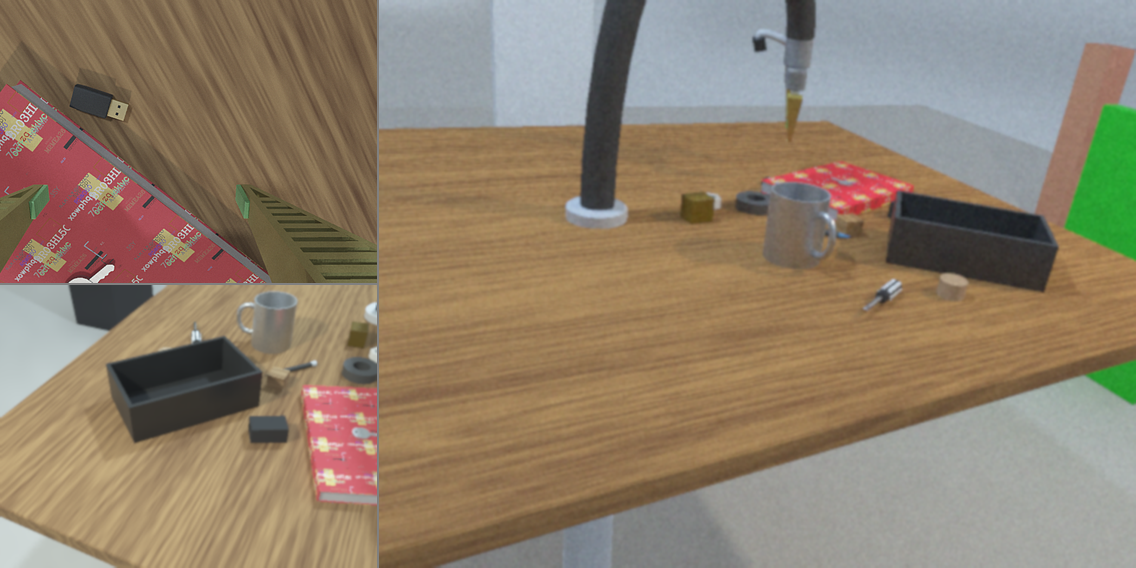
Q1. Guess how far the key at pixel 95,276 is from the lens. (Unit: centimeters)
A1. 23.8 centimeters

Q2. Work out how far the book at pixel 81,205 is from the camera's viewpoint. (Unit: centimeters)
A2. 22.3 centimeters

Q3. Let me know the depth of the surface at 15,18. (Unit: centimeters)
A3. 20.4 centimeters

Q4. From the surface at 117,111, how far is the key at pixel 95,276, in centimeters?
A4. 12.3 centimeters

Q5. What's the z-distance of the surface at 65,155 from the camera, in centimeters?
A5. 21.1 centimeters

Q6. Range to the plug at pixel 98,102, in centimeters?
A6. 21.4 centimeters

Q7. Report the depth value at the surface at 117,111. (Unit: centimeters)
A7. 22.0 centimeters

Q8. The surface at 165,251 nearer to the lens than the surface at 0,40?
A8. No

